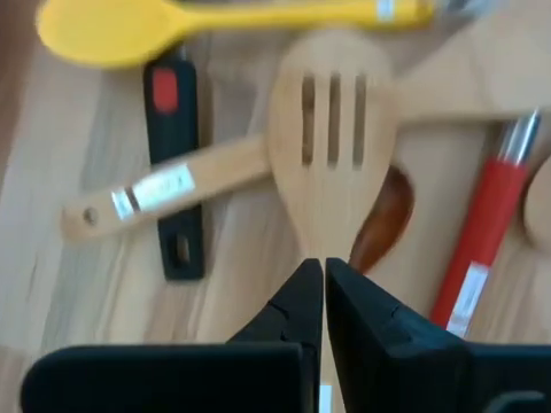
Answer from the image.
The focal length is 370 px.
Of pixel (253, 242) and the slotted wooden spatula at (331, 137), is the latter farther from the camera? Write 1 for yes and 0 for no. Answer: 0
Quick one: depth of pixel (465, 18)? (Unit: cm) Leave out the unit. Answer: 20.0
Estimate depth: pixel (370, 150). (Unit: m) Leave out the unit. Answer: 0.177
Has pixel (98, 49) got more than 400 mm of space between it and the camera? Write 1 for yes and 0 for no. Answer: 0
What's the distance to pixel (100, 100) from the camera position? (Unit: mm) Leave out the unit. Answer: 217
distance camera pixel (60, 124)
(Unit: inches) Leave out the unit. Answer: 8.6
